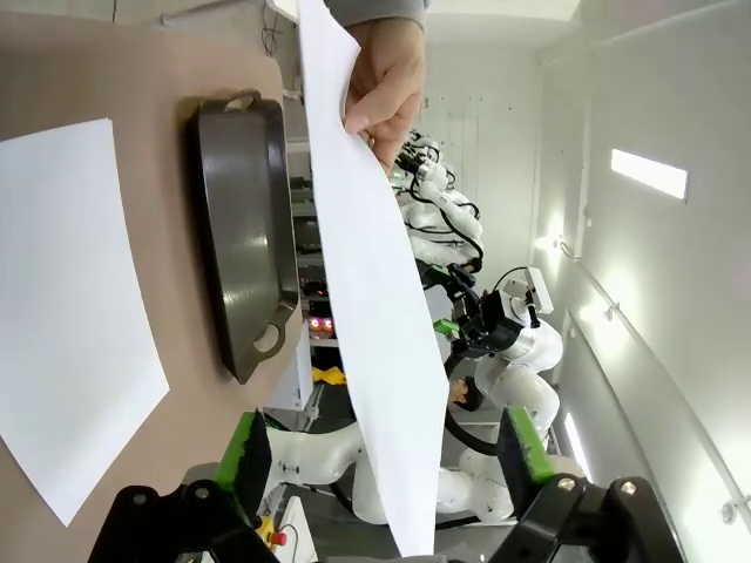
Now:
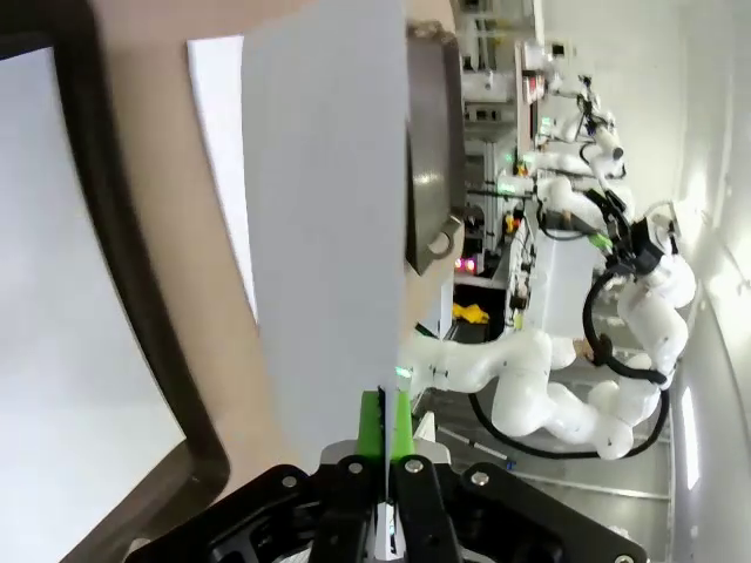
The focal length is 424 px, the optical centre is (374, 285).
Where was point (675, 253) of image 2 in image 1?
[536, 326]
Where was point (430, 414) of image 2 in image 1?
[294, 499]
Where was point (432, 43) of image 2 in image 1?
[249, 114]
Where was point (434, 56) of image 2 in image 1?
[253, 127]
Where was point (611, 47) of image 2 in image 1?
[465, 94]
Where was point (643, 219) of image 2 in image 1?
[495, 292]
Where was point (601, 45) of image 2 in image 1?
[454, 92]
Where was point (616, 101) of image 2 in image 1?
[470, 147]
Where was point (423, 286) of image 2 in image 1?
[254, 386]
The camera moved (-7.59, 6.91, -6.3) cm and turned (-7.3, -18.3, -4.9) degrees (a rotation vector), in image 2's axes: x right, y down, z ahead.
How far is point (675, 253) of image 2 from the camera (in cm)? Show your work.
In image 1: (536, 326)
Lens distortion: too large to triangulate
Depth by eye ≈ 61.2 cm
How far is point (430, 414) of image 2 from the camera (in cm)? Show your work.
In image 1: (294, 499)
Lens distortion: too large to triangulate
Depth by eye ≈ 130.2 cm
